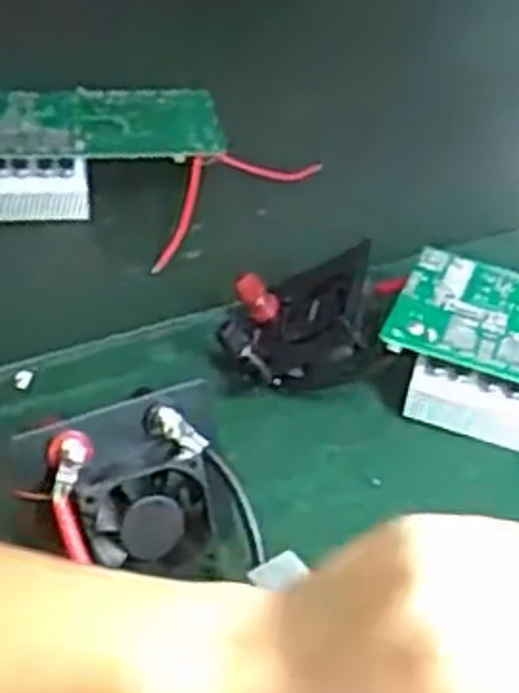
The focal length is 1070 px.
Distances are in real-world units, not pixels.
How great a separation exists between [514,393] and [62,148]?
0.376 m

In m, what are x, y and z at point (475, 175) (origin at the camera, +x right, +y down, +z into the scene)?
(0.235, -0.182, 1.178)

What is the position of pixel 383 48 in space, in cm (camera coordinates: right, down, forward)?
(14.5, -33.6, 127.7)

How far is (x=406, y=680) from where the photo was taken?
0.980ft

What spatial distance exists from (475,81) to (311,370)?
68.9 centimetres

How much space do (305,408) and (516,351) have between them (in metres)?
0.129

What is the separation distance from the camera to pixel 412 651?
299 mm

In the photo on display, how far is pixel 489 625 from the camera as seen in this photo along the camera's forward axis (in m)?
0.320

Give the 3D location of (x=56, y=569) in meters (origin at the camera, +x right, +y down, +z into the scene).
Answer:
(-0.070, 0.077, 0.368)

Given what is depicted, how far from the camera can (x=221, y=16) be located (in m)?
1.360

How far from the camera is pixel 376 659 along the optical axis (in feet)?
1.001

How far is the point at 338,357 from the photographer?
0.604m

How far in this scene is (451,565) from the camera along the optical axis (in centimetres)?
33.5

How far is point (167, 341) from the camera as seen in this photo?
0.665m

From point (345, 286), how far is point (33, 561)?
32.4 cm

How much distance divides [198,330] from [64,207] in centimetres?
18.7

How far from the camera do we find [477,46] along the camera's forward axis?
1.210 meters
